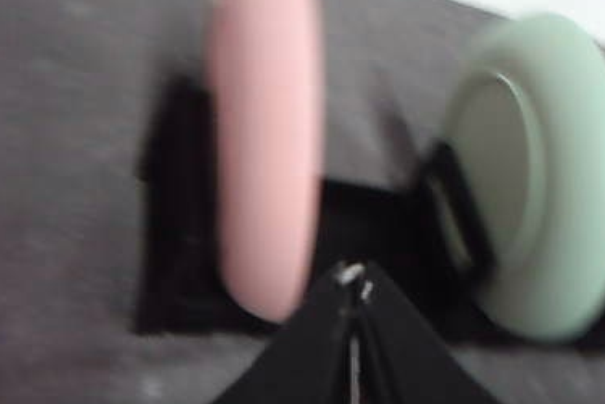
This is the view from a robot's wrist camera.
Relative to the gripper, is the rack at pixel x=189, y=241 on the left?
yes
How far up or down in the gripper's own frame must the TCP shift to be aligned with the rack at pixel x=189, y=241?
down: 0.103 m
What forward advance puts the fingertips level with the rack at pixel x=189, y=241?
0.190 m
